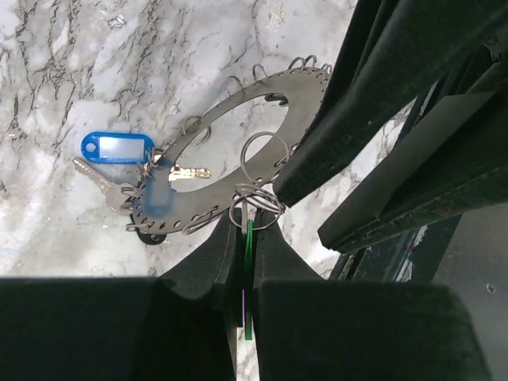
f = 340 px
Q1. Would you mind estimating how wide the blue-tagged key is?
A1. 21 mm

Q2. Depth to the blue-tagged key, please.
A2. 239 mm

